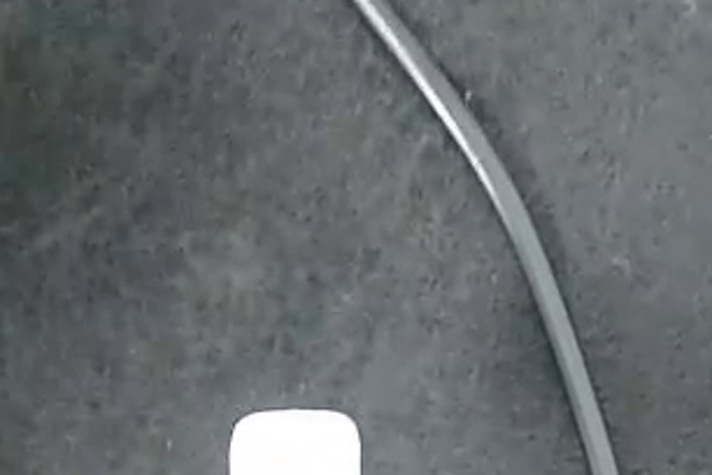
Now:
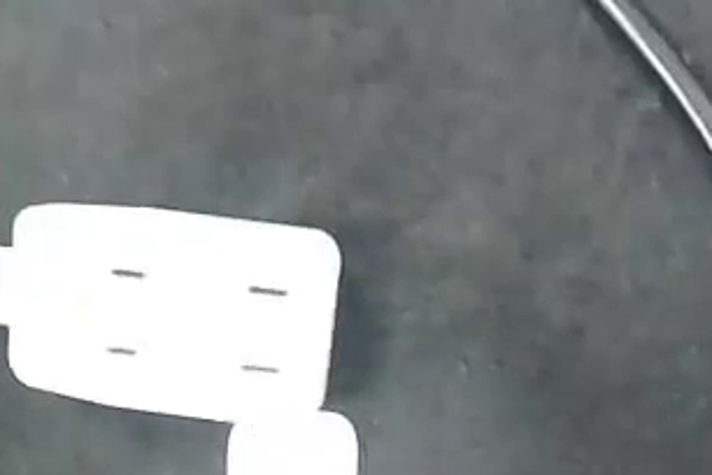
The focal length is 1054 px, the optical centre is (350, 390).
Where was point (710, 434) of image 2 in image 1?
[490, 461]
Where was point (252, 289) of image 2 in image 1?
moved
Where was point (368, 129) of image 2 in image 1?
[154, 154]
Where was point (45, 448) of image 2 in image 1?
out of view
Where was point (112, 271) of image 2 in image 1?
moved
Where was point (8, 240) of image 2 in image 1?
moved
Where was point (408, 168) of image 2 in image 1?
[195, 196]
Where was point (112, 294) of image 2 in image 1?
moved
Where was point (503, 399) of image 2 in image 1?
hidden
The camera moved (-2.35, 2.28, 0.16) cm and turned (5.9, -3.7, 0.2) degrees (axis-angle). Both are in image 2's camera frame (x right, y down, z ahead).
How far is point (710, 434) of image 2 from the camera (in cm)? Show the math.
Same point in image 1: (490, 461)
Lens distortion: small
With the camera's turn undone = (490, 461) rotated by (-5.9, 3.7, -0.2) degrees = (563, 572)
Shift in x = 563 − 710 = -147 px
Pixels from centre = 563 − 350 = 213 px
Depth = (focal length × move right − pixels from centre × move ahead) ÷ shift = (1054 × (-2.35) − 213 × 0.16) ÷ (-147) = (-2476.9 − 34.08) ÷ (-147) = -2510.98 ÷ (-147) = 17.1 cm
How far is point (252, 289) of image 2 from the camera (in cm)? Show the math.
Same point in image 1: it moved, so can't triangulate
Depth by eye ≈ 16.6 cm
